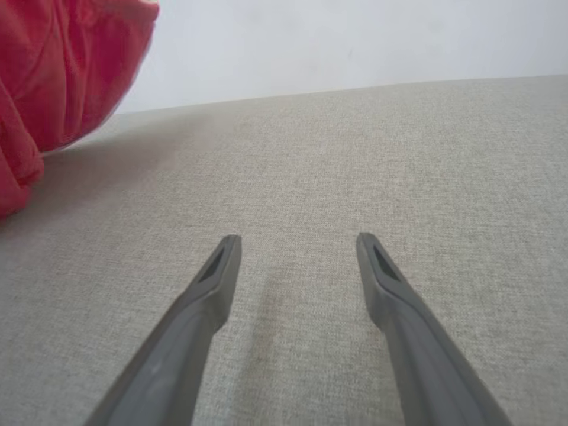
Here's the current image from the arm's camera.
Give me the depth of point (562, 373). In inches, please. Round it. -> 3 in.
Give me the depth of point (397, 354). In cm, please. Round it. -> Its depth is about 7 cm.
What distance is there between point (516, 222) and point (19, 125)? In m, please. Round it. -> That's roughly 0.29 m.
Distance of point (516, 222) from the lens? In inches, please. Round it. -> Its depth is about 5 in.
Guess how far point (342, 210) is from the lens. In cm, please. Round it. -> That's 16 cm.
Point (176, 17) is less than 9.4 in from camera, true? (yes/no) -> No.
